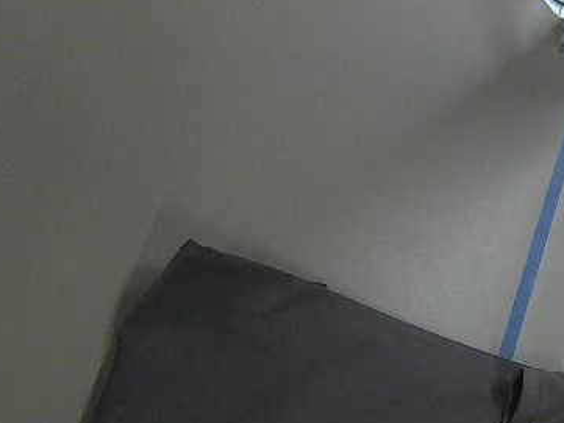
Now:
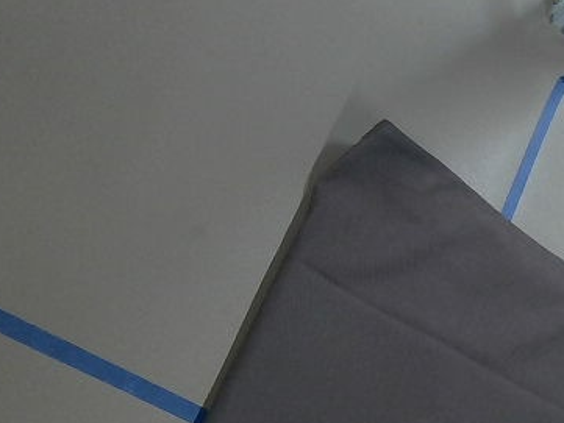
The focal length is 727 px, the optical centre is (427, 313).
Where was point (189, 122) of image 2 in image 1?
[179, 204]
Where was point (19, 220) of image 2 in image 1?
[0, 332]
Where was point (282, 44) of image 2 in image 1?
[273, 109]
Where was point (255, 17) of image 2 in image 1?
[242, 85]
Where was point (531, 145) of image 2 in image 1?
[553, 186]
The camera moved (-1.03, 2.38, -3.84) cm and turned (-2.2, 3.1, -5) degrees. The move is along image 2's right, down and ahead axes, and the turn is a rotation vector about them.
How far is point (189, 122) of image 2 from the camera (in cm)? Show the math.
In image 1: (179, 204)
Lens distortion: small
Corrected for the turn = (179, 204) rotated by (2.2, -3.1, 5) degrees = (144, 149)
Shift in x = 144 - 189 = -45 px
Pixels from centre = 144 - 427 = -283 px
Depth = (focal length * move right - pixels from centre * move ahead) / shift = (727 * (-1.03) - (-283) * (-3.84)) / (-45) = (-748.81 - 1086.72) / (-45) = -1835.53 / (-45) = 40.8 cm
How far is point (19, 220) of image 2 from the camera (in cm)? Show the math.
In image 1: (0, 332)
Lens distortion: small
Corrected for the turn = (0, 332) rotated by (2.2, -3.1, 5) degrees = (-54, 264)
Shift in x = -54 - 19 = -73 px
Pixels from centre = -54 - 427 = -481 px
Depth = (focal length * move right - pixels from centre * move ahead) / shift = (727 * (-1.03) - (-481) * (-3.84)) / (-73) = (-748.81 - 1847.04) / (-73) = -2595.85 / (-73) = 35.6 cm
